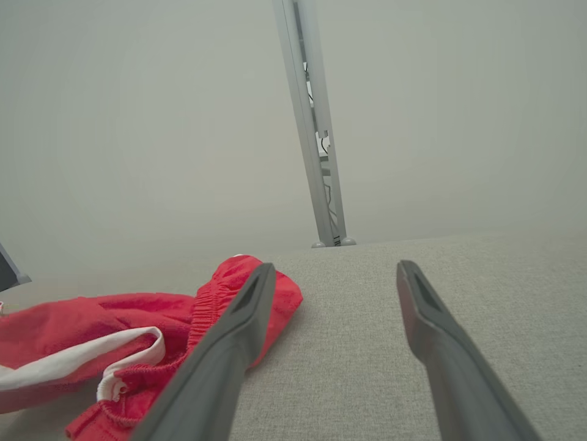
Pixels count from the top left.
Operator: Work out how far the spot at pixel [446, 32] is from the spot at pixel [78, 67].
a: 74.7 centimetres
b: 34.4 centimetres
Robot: a
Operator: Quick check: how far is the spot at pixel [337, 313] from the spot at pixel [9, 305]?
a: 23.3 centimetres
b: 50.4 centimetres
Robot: b
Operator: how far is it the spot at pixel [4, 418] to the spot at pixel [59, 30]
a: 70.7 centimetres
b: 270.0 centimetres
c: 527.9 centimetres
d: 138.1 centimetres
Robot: a
